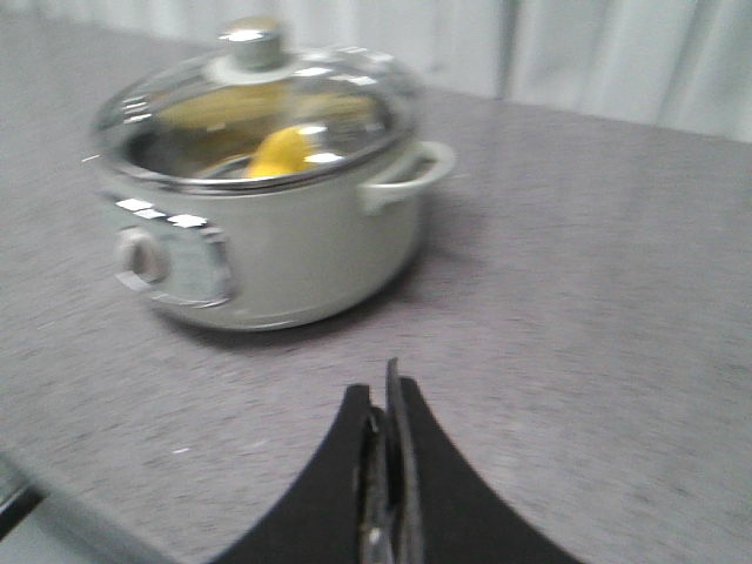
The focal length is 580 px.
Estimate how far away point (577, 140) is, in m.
0.666
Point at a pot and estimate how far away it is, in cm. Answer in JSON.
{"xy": [260, 208], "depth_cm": 35.6}
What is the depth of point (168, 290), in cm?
39.6
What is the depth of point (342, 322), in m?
0.452
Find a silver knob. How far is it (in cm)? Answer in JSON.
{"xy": [252, 38], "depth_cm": 39.0}
